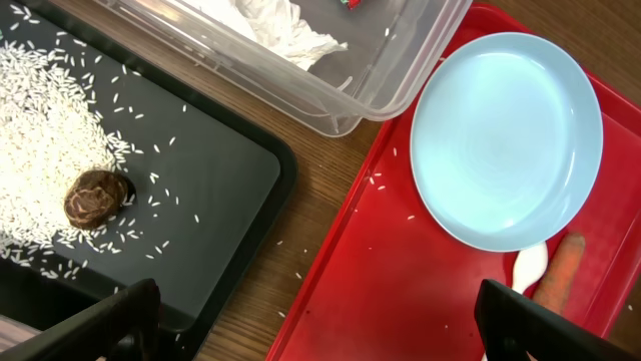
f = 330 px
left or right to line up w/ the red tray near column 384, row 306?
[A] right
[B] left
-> [A] right
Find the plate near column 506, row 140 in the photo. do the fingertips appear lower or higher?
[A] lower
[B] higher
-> [A] lower
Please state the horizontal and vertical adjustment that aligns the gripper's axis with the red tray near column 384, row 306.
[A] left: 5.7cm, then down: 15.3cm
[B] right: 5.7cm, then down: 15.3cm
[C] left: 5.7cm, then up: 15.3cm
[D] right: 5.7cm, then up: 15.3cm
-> [B] right: 5.7cm, then down: 15.3cm
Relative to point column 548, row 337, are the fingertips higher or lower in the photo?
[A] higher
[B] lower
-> [A] higher
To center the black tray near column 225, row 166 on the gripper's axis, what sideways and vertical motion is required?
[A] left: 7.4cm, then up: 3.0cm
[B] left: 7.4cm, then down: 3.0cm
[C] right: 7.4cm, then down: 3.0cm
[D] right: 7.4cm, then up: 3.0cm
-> [B] left: 7.4cm, then down: 3.0cm
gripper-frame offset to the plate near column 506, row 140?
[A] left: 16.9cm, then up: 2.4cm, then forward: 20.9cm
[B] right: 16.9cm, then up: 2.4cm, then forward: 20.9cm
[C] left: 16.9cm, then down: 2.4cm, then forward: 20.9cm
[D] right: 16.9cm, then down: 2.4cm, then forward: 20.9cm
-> [D] right: 16.9cm, then down: 2.4cm, then forward: 20.9cm
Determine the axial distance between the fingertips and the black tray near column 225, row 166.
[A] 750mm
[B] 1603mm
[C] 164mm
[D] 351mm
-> [C] 164mm
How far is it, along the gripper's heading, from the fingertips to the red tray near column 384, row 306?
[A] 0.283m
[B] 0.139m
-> [B] 0.139m
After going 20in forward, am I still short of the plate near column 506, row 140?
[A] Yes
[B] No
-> [B] No
